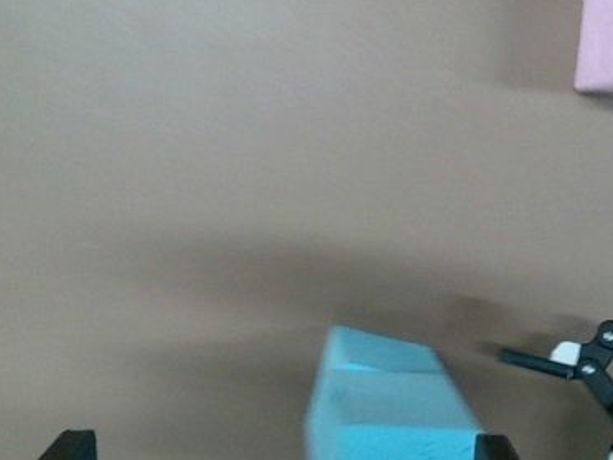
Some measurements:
The photo places the spot at pixel [488, 398] at a depth of 38.6 cm.
From the viewpoint of this photo, the spot at pixel [287, 429] is 38.3 cm away.
The spot at pixel [119, 165] appears at a camera distance of 35.1 cm.
The spot at pixel [518, 234] is at a depth of 37.0 cm.
